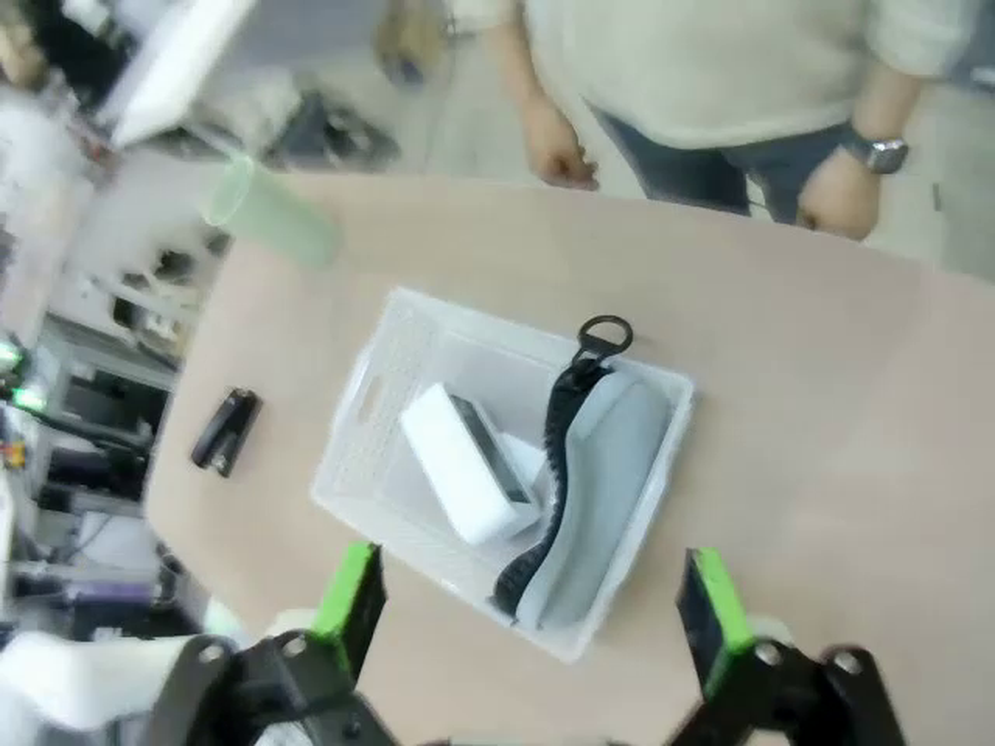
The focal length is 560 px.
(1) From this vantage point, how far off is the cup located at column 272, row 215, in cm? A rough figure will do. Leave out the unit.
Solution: 57
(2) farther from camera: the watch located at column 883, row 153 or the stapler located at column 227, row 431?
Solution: stapler
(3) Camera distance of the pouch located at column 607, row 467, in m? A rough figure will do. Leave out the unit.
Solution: 0.38
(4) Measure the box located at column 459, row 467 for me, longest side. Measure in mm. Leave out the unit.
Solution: 138
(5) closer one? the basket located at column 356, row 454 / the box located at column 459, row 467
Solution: box
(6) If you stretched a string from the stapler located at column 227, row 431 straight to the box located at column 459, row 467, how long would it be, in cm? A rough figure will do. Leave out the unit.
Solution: 39
